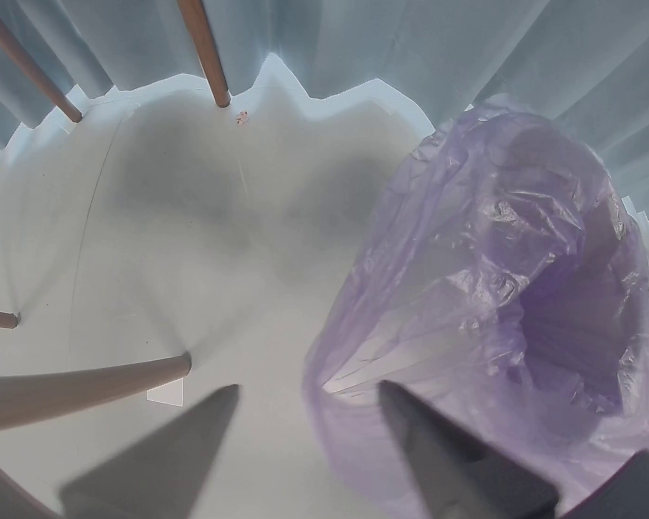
Estimate depth: the spot at (370, 79). [centimeters] 37
What's the depth to the spot at (302, 303), in centimeters? 31
What distance is there between the spot at (167, 107) and the spot at (302, 303), in centimeters? 43
Find the depth of the spot at (107, 190). [centimeters] 30
I need the actual distance from the spot at (110, 260) to the spot at (176, 378), not the on-screen one. [centimeters] 20
How far away from the viewer does the spot at (110, 260) sit, in centimeters? 28
Say the depth of the spot at (176, 378). [centimeters] 24
